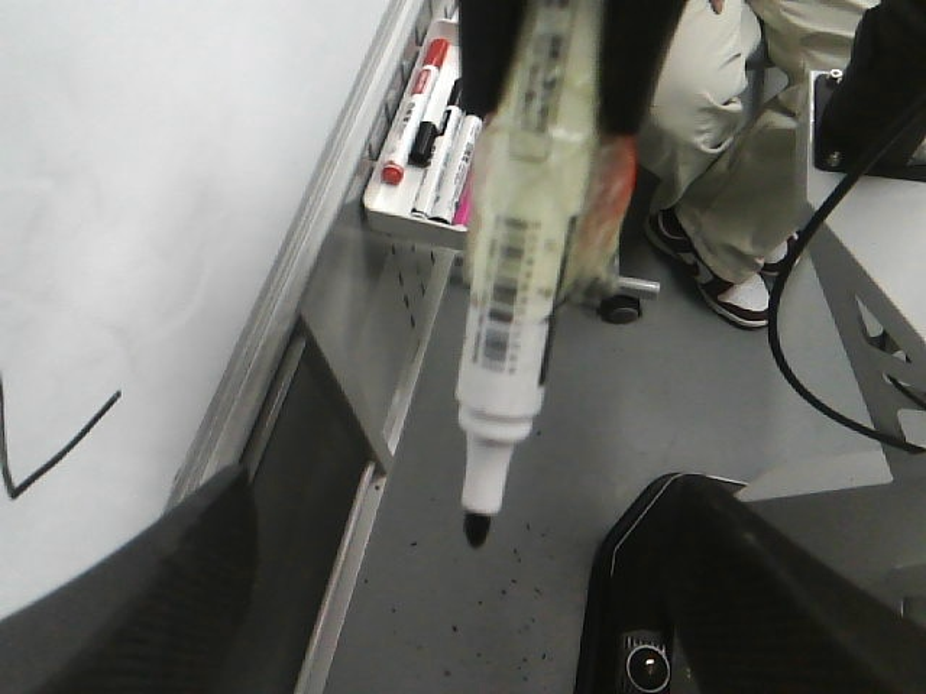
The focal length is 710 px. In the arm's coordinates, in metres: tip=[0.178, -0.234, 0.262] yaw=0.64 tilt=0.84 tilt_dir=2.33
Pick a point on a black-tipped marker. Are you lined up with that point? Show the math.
Black-tipped marker: at (478, 524)
Where the gripper would land, going straight down: (464, 527)
Gap right in the picture ≈ 0.003 m
Gap up in the picture ≈ 0.002 m
Picture right, in the arm's axes = (cos(yaw), sin(yaw)) = (cos(0.64), sin(0.64)) = (0.802, 0.597)
Picture up, in the arm's axes = (-sin(yaw), cos(yaw)) = (-0.597, 0.802)
Move = gap right * picture right + gap up * picture up = 0.003 * (0.802, 0.597) + 0.002 * (-0.597, 0.802) = (0.001, 0.003) m
New position = tip + move = (0.178, -0.234) + (0.001, 0.003) = (0.179, -0.231) m
Distance to move = sqrt(0.001^2 + 0.003^2) = 0.003 m
Lined up (within 0.02 m)? 0.003 < 0.02, so yes
